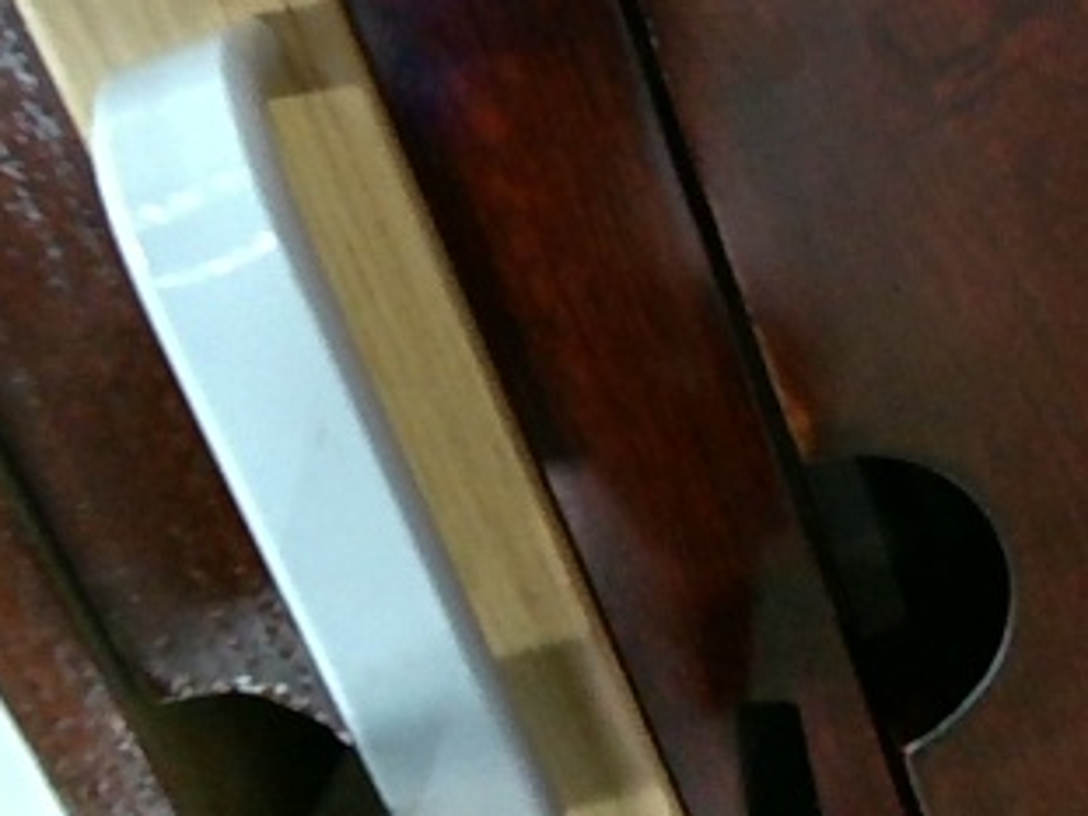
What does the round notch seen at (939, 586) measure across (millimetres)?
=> I'd put it at 22 mm.
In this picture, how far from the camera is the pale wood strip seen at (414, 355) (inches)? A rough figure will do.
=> It's 6 in away.
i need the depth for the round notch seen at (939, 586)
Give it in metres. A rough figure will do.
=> The camera is 0.17 m from the round notch seen at (939, 586).
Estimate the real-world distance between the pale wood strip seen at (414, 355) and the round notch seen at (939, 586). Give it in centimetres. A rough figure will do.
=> approx 7 cm
